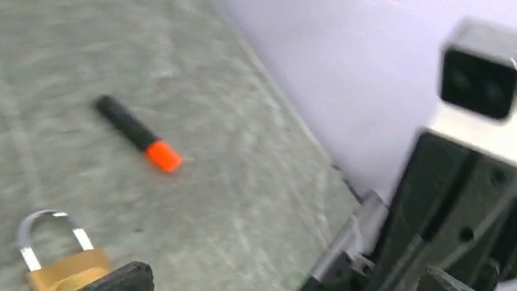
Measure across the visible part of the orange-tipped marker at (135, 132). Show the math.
True size ~ 10.8 cm
Endpoints: (97, 99), (176, 167)
Size in pixels = sqrt((176 - 97)**2 + (167 - 99)**2) = 104 px
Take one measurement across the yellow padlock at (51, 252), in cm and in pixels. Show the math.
True size ~ 5.6 cm
Endpoints: (27, 265), (87, 235)
Size in pixels = sqrt((87 - 27)**2 + (265 - 235)**2) = 67 px
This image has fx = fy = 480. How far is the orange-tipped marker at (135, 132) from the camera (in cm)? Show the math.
Distance from the camera = focal length * true size / size in pixels = 480 * 10.8 / 104 = 49.8 cm
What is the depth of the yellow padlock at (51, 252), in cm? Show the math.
Distance from the camera = focal length * true size / size in pixels = 480 * 5.6 / 67 = 40.1 cm
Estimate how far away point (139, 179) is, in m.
0.508
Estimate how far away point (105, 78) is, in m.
0.531
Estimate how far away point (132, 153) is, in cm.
51.5
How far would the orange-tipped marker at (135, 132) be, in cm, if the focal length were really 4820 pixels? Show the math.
Distance from the camera = focal length * true size / size in pixels = 4820 * 10.8 / 104 = 500.5 cm
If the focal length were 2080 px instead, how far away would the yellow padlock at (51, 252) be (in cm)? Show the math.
Distance from the camera = focal length * true size / size in pixels = 2080 * 5.6 / 67 = 173.9 cm
